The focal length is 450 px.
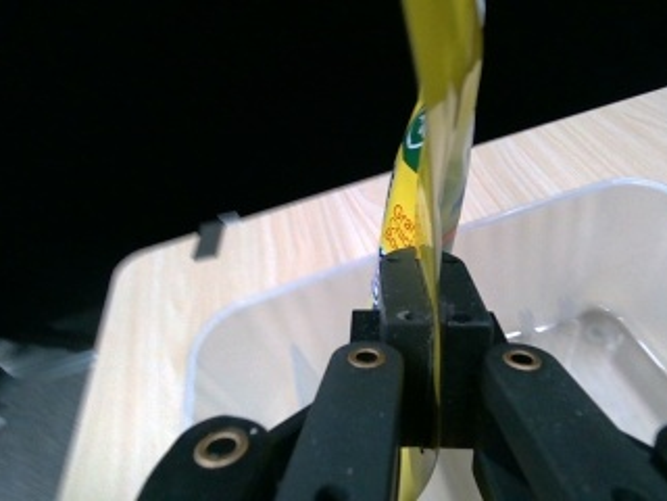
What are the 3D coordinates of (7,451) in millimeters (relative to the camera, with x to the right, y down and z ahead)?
(-742, 461, 1100)

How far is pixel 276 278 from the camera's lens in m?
0.359

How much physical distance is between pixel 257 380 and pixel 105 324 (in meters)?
0.194

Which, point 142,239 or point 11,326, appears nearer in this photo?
point 142,239

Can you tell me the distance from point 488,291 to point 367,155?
69.4cm

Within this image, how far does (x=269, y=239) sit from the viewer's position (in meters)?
0.395

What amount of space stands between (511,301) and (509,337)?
0.089ft

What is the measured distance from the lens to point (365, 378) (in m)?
0.066

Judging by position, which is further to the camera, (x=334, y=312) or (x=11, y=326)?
(x=11, y=326)

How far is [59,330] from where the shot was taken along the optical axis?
1.150 m

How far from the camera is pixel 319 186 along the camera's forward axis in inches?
36.97

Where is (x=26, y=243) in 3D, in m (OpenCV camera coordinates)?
(-0.611, -0.015, 0.958)

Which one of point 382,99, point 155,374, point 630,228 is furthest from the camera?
point 382,99

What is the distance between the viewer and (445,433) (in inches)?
3.08

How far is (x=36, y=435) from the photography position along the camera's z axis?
3.649 ft

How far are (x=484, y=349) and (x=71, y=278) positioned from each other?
1133 millimetres

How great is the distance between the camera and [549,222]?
221 mm

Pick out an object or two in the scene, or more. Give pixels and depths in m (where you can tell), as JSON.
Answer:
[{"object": "pouch", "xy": [442, 103]}, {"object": "bin", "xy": [661, 197], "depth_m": 0.198}]
